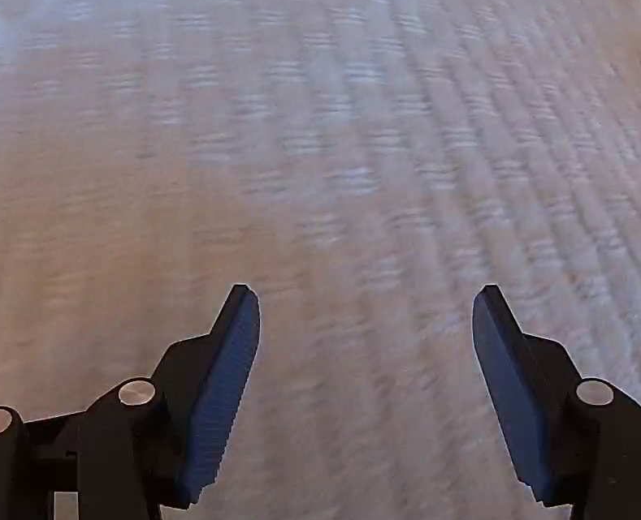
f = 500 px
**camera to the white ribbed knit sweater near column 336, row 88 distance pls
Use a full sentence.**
The distance between the lens and the white ribbed knit sweater near column 336, row 88 is 19.2 centimetres.

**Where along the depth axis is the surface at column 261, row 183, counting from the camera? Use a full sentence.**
The surface at column 261, row 183 has a depth from the camera of 17.3 centimetres.

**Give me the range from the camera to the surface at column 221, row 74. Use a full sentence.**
Seen from the camera, the surface at column 221, row 74 lies at a depth of 18.7 centimetres.

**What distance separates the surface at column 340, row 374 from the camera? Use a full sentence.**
The distance from the camera to the surface at column 340, row 374 is 15.0 centimetres.

